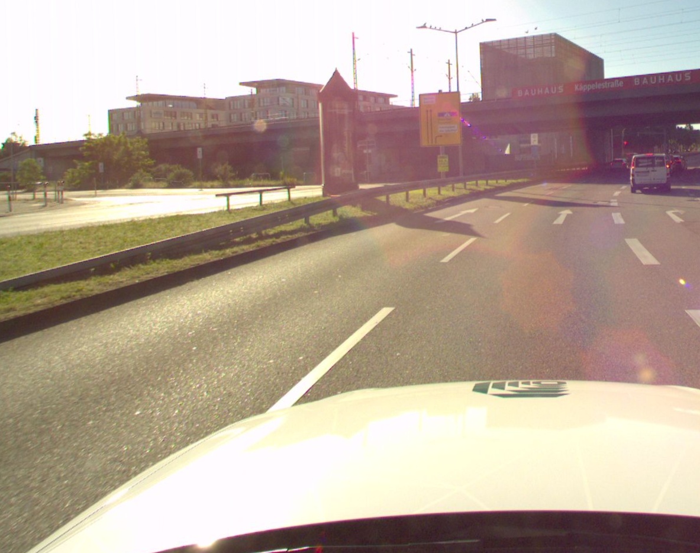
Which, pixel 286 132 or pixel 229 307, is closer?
pixel 229 307

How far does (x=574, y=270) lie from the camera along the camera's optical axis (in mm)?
8129

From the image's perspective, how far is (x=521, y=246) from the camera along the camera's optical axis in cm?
1083

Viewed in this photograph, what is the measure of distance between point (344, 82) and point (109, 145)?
54361mm

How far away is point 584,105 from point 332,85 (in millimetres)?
28699

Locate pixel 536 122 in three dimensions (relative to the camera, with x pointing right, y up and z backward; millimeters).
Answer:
(15991, 12935, -47166)

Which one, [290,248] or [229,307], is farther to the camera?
[290,248]

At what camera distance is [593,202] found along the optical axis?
72.9 ft

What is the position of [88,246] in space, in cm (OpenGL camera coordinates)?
(-465, 68, -1256)

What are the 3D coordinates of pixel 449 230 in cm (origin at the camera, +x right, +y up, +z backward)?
(241, 106, -1404)

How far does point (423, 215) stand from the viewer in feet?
60.1

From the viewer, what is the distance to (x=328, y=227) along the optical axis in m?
14.0

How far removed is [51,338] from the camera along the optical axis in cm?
638

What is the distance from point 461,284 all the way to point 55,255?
7.18 m

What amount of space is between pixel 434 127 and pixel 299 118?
123 ft

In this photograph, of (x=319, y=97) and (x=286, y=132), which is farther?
(x=286, y=132)

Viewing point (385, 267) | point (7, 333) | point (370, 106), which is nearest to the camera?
point (7, 333)

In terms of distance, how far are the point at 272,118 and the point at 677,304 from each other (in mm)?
67211

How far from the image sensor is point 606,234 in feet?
39.5

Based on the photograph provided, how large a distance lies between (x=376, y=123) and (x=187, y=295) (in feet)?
182

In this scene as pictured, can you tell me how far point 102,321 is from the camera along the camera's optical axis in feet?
22.7

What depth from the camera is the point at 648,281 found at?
7001 mm

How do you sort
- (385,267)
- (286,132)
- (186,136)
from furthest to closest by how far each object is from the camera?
(186,136), (286,132), (385,267)
